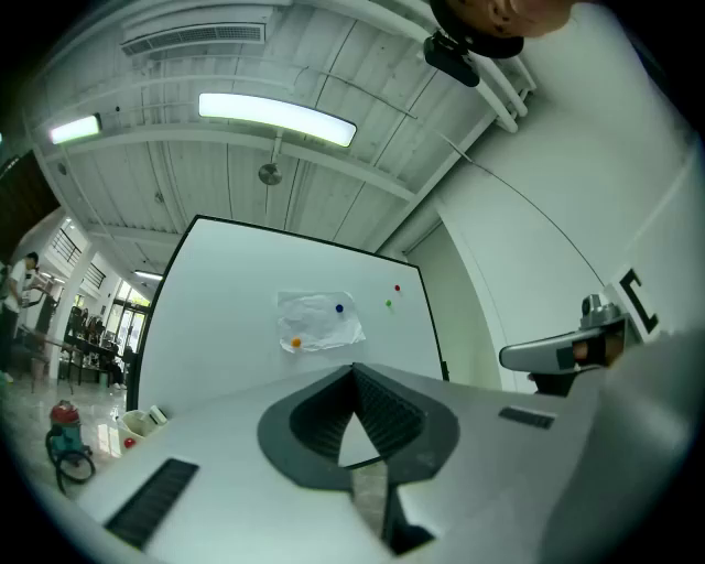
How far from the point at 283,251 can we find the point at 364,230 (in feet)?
6.16

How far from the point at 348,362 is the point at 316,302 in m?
0.26

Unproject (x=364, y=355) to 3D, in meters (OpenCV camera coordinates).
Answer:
(0.044, 0.287, 0.604)

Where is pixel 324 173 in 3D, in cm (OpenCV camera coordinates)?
(-29.6, -112.7, 155.5)

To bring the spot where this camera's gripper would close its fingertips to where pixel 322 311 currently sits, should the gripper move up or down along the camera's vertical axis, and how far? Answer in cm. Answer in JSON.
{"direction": "down", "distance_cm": 6.3}

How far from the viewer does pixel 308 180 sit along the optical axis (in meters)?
1.60

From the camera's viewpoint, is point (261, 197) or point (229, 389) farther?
point (261, 197)

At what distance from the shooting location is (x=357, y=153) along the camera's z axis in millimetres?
1401

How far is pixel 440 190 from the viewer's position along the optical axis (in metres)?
1.66

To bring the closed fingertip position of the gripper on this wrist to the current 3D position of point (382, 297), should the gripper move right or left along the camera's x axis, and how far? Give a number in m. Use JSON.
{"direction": "right", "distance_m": 0.137}

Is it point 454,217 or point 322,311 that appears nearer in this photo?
point 322,311

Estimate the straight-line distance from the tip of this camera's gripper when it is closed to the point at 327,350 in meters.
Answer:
0.49

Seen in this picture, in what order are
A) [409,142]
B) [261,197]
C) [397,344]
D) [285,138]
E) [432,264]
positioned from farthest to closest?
[432,264] → [261,197] → [409,142] → [285,138] → [397,344]

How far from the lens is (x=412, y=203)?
180.0cm

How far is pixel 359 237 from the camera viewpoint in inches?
98.70

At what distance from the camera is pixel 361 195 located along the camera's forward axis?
1.85m

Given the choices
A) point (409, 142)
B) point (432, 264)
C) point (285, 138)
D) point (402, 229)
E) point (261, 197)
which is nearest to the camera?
point (285, 138)

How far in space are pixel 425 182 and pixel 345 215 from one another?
107.5cm

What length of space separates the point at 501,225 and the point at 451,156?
0.89 metres

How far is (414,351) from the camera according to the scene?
2.343ft

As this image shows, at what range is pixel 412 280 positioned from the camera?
37.75 inches

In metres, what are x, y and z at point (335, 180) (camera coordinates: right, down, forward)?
(-0.187, -1.100, 1.647)

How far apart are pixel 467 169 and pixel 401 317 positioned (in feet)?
5.75

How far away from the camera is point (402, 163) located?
59.51 inches

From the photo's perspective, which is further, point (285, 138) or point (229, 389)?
point (285, 138)

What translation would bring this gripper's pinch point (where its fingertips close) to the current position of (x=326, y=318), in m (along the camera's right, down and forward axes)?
(-0.106, 0.091, 0.500)

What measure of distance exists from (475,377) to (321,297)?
1.60 meters
